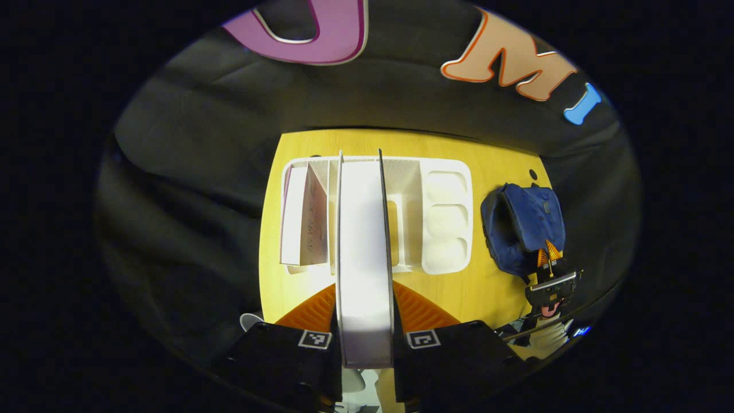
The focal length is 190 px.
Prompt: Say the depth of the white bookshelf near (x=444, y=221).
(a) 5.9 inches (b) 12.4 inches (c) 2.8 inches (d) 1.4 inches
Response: (b)

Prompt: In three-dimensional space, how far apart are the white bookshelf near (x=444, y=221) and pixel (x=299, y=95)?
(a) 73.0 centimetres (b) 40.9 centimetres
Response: (b)

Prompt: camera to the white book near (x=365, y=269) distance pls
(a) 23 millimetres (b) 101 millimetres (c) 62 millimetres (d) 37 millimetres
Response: (b)

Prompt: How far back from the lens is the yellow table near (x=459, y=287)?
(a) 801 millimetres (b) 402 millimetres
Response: (b)

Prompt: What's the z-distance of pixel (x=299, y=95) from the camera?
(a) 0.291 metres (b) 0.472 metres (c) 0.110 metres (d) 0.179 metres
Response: (a)

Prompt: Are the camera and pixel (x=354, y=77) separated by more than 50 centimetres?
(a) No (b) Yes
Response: (a)

